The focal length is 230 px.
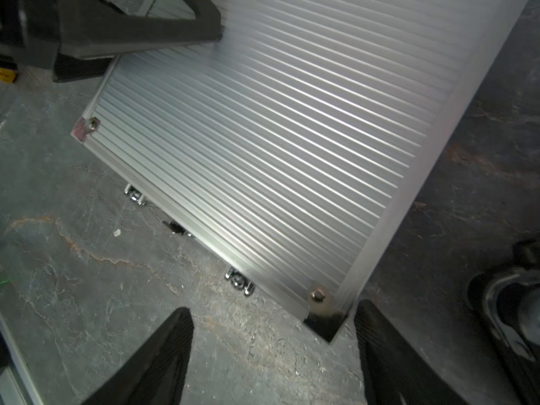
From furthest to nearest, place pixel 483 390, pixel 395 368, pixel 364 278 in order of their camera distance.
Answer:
pixel 483 390 → pixel 364 278 → pixel 395 368

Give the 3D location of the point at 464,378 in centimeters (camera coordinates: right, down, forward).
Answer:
(11.6, 9.8, 13.8)

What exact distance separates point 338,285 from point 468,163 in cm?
12.5

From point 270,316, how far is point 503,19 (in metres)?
0.201

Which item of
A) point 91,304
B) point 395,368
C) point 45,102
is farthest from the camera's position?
point 45,102

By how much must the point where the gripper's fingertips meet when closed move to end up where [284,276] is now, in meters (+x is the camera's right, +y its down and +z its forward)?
(0.007, -0.014, 0.015)

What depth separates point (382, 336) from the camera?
72 millimetres

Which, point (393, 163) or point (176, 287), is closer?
point (393, 163)

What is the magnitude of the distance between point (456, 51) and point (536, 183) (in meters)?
0.101

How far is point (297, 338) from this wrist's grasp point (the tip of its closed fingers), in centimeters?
8.2

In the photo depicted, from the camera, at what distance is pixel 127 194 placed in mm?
212

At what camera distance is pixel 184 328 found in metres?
0.094

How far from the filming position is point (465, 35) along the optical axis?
4.08 inches

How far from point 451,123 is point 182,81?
0.487 ft

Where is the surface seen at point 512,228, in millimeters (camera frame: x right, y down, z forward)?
(149, 15, 140)

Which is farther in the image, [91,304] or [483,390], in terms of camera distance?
[91,304]

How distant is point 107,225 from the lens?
0.718 ft

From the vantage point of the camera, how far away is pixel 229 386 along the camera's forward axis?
0.172 meters

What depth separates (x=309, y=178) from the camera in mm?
115

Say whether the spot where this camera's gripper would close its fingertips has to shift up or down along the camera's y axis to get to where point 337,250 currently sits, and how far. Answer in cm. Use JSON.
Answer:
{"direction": "up", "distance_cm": 2.7}

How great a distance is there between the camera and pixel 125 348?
198 millimetres

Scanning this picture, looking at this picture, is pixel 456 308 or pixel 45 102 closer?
pixel 456 308

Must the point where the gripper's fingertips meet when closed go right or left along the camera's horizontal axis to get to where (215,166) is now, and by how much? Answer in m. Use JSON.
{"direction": "left", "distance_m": 0.032}

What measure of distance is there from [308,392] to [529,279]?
0.138 m

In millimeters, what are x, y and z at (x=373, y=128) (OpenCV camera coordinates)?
(51, -34, 110)

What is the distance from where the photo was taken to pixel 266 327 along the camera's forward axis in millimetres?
170

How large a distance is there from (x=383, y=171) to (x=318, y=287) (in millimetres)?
60
